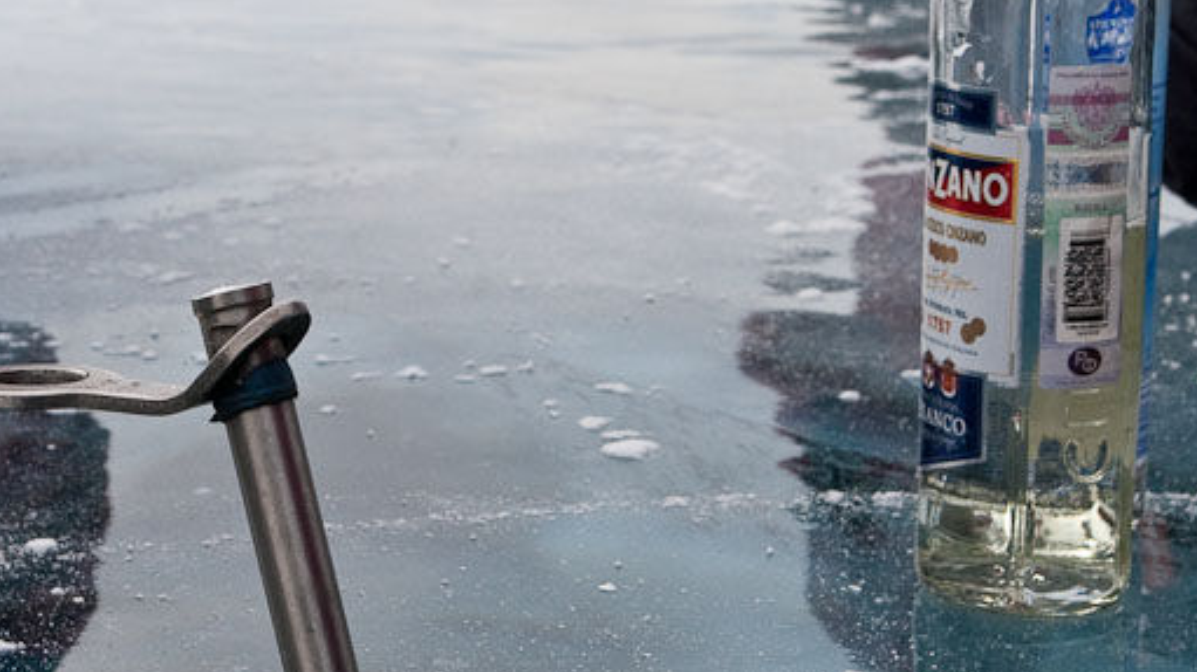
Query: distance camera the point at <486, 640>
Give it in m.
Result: 1.03
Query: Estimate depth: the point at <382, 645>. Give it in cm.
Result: 103
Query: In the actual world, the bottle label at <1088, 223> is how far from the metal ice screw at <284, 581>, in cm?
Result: 29
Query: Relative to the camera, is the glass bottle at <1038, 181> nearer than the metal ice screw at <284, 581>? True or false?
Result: False.
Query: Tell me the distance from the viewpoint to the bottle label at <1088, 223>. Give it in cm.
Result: 100
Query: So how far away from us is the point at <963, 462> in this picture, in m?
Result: 1.03
